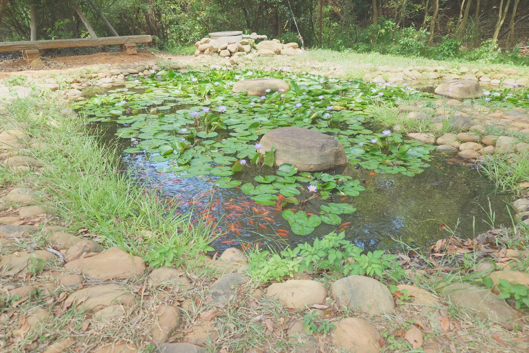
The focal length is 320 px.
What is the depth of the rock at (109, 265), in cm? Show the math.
Edges: (64, 265), (144, 262)
Physical size ≈ 32.7 cm
Size in the image = √((144 - 64)² + (265 - 262)²) = 80 px
Depth = focal length · physical size / size in the image = 320 · 32.7 / 80 = 130.8 cm
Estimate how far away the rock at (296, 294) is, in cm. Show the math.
Edges: (266, 294), (326, 294)
Physical size ≈ 24.1 cm
Size in the image = 326 - 266 = 60 px
Depth = focal length · physical size / size in the image = 320 · 24.1 / 60 = 128.5 cm
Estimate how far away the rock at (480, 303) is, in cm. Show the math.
Edges: (443, 288), (518, 317)
Physical size ≈ 29.8 cm
Size in the image = √((518 - 443)² + (317 - 288)²) = 80 px
Depth = focal length · physical size / size in the image = 320 · 29.8 / 80 = 119.2 cm
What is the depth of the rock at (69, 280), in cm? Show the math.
Edges: (58, 280), (83, 278)
Physical size ≈ 9.5 cm
Size in the image = √((83 - 58)² + (280 - 278)²) = 25 px
Depth = focal length · physical size / size in the image = 320 · 9.5 / 25 = 121.6 cm
